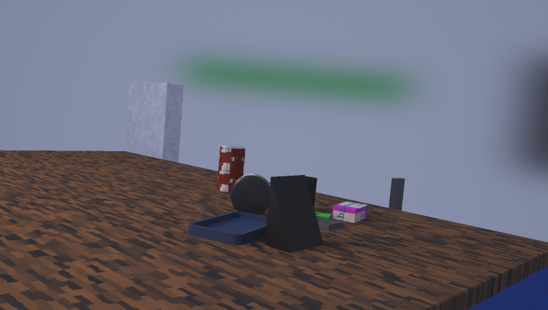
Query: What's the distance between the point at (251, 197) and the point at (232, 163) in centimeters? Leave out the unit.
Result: 26.9
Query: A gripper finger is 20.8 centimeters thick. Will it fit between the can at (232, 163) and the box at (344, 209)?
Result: yes
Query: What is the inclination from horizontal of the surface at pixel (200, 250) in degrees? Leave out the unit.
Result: 0
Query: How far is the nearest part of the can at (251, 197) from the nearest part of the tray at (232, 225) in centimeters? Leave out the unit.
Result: 4.3
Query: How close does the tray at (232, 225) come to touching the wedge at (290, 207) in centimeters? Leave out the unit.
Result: 2.6
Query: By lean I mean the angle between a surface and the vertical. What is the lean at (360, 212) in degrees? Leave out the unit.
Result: 1
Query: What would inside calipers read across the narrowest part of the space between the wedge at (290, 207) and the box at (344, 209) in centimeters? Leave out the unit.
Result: 20.3
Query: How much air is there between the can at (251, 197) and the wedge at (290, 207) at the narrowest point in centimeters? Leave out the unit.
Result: 15.2
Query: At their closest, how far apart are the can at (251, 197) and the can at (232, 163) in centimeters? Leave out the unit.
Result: 22.3
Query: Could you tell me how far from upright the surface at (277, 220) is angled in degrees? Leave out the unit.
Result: 0
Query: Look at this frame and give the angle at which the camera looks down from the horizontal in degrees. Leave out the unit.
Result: 5
